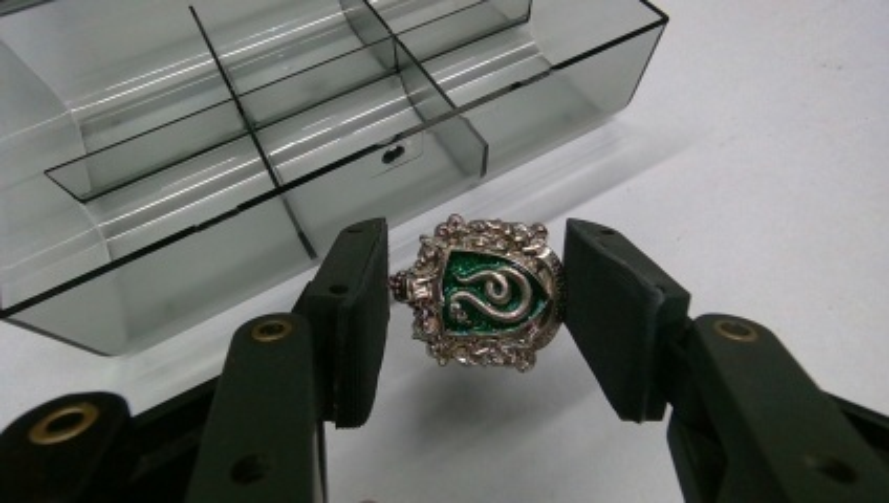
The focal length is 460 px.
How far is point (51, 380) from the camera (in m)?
0.13
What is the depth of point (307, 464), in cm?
4.7
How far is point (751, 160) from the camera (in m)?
0.16
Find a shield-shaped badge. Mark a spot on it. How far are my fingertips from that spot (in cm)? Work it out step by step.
Where the fingertips would meet: at (483, 281), depth ≈ 11.4 cm
Shield-shaped badge: at (485, 296), depth ≈ 9.0 cm
Forward = object depth - fingertip depth = 9.0 - 11.4 = -2.4 cm
Right of the fingertips ≈ -0.2 cm
Down from the fingertips ≈ 0.1 cm
Total distance = sqrt(forward^2 + right^2 + down^2) = sqrt((-2.4)^2 + (-0.2)^2 + 0.1^2) = 2.4 cm
